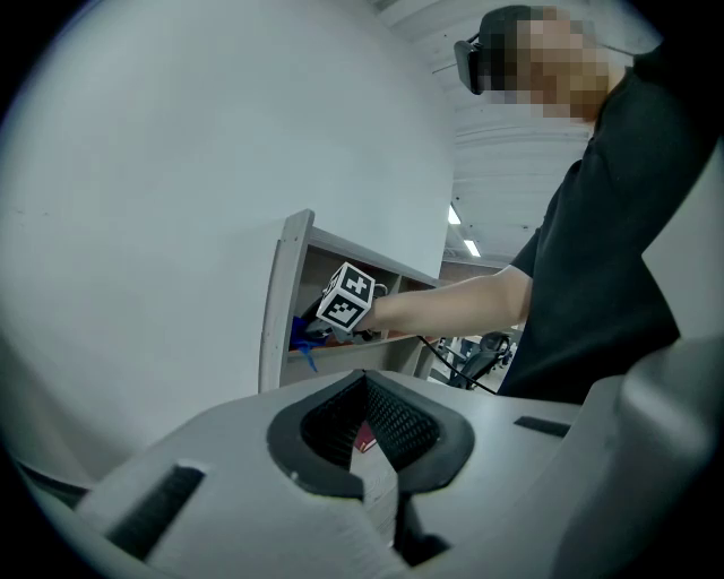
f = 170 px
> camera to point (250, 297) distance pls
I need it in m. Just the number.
0.358
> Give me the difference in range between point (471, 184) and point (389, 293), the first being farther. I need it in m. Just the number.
1.538
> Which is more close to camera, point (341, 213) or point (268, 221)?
point (268, 221)
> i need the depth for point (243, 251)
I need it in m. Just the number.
0.332
